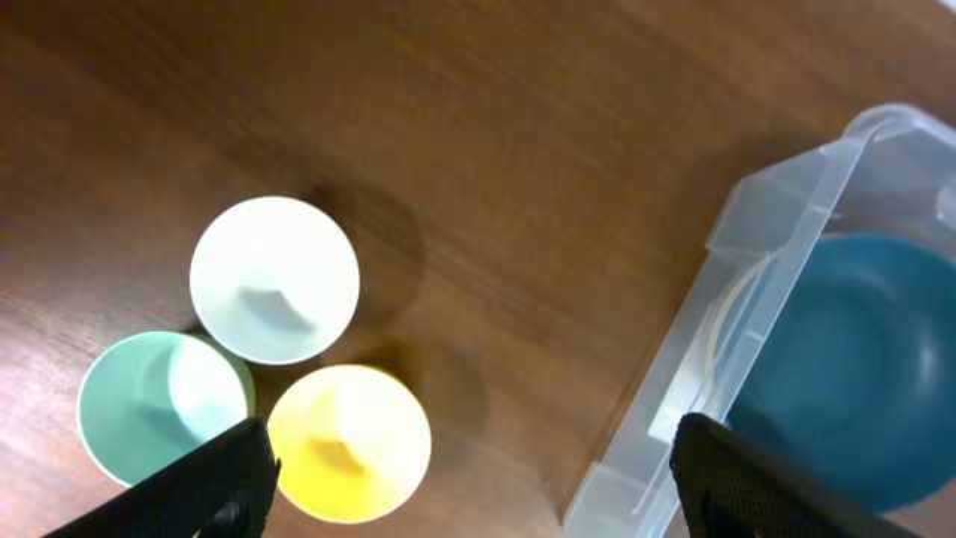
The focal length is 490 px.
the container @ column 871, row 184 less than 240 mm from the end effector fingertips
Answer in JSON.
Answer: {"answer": false}
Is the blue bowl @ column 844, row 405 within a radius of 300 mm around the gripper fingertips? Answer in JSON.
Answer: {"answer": false}
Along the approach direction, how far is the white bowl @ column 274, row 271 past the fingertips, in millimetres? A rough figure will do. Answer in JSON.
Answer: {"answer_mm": 280}
